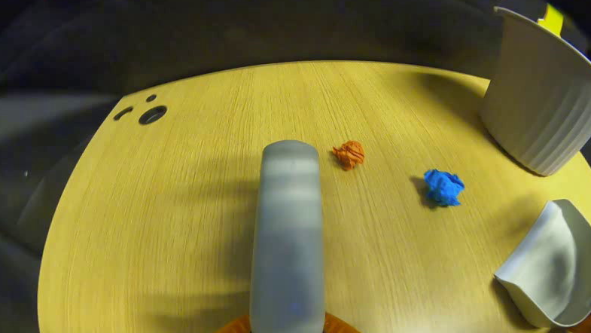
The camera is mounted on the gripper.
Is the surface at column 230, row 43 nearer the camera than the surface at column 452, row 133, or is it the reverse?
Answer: The surface at column 452, row 133 is nearer.
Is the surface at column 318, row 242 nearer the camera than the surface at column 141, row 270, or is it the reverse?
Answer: The surface at column 318, row 242 is nearer.
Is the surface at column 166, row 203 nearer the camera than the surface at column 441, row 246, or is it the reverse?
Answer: The surface at column 441, row 246 is nearer.
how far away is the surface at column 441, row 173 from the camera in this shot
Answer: Somewhere near 221 mm.
